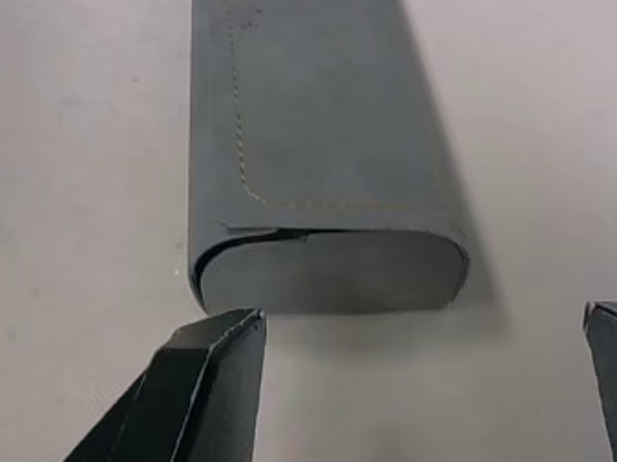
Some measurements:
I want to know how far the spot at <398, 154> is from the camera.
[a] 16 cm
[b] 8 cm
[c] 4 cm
[a]
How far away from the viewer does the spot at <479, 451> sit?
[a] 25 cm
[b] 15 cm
[b]
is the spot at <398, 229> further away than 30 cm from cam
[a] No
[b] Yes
[a]
